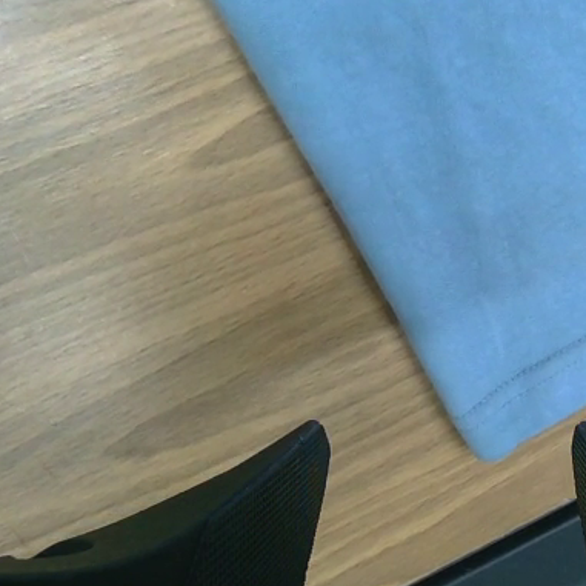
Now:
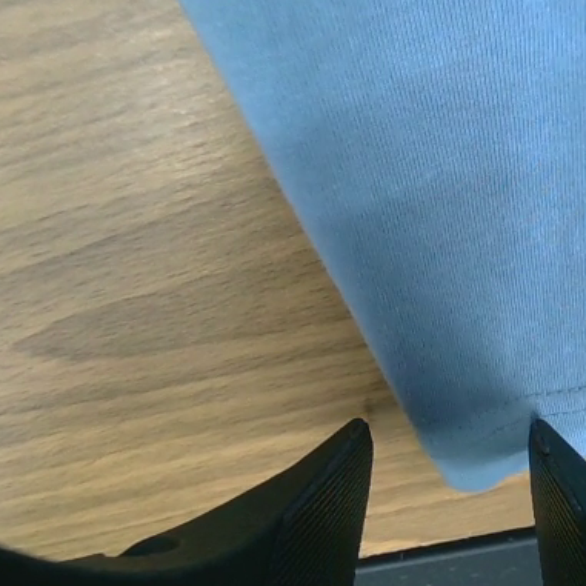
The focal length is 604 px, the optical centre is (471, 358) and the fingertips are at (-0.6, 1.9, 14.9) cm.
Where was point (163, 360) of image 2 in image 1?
[210, 444]
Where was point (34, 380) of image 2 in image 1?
[112, 480]
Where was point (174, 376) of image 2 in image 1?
[216, 456]
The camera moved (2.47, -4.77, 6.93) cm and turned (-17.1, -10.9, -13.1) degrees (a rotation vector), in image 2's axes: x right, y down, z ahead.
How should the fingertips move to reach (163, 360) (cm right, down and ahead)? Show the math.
Same point in image 1: (210, 444)
Lens distortion: small
Corrected for the turn = (210, 444) rotated by (17.1, 10.9, 13.1) degrees = (343, 217)
Parallax in x = 343 - 163 = 180 px
Pixels from centre = 343 - 471 = -128 px
Depth = (focal length · move right - pixels from centre · move ahead) / parallax = (604 · 2.47 - (-128) · 6.93) / 180 = (1491.88 - (-887.04)) / 180 = 2378.92 / 180 = 13.2 cm
Right of the camera = (x - centre x) · depth / focal length = (163 - 471) · 13.2 / 604 = -6.7 cm
Down from the camera = (y - centre y) · depth / focal length = (360 - 358) · 13.2 / 604 = 0.0 cm
From the fingertips = (right, down, depth) - fingertips = (-6.7, 0.0, 13.2) - (-0.6, 1.9, 14.9) = (-6.1, -1.9, -1.7) cm
Between the fingers? no
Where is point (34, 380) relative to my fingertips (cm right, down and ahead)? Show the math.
Same point in image 1: (112, 480)
Lens distortion: small
Corrected for the turn = (112, 480) rotated by (17.1, 10.9, 13.1) degrees = (255, 231)
Parallax in x = 255 - 34 = 221 px
Pixels from centre = 255 - 471 = -216 px
Depth = (focal length · move right - pixels from centre · move ahead) / parallax = (604 · 2.47 - (-216) · 6.93) / 221 = (1491.88 - (-1496.88)) / 221 = 2988.76 / 221 = 13.5 cm
Right of the camera = (x - centre x) · depth / focal length = (34 - 471) · 13.5 / 604 = -9.8 cm
Down from the camera = (y - centre y) · depth / focal length = (380 - 358) · 13.5 / 604 = 0.5 cm
From the fingertips = (right, down, depth) - fingertips = (-9.8, 0.5, 13.5) - (-0.6, 1.9, 14.9) = (-9.2, -1.4, -1.4) cm
Between the fingers? no
